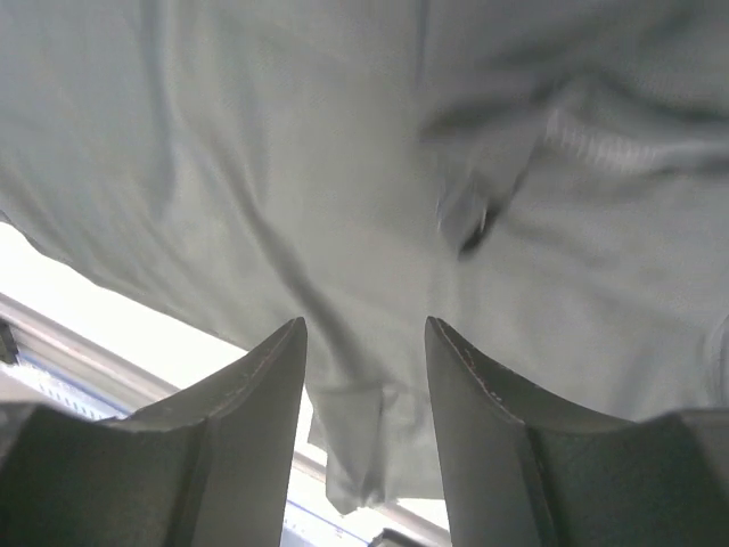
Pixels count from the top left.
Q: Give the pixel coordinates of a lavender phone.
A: This image doesn't seem to have a lavender phone in it.
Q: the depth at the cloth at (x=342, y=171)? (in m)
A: ~0.195 m
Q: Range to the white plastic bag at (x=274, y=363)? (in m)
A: I can't answer that: there isn't a white plastic bag in the photo.
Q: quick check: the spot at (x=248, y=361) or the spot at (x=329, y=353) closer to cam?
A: the spot at (x=248, y=361)
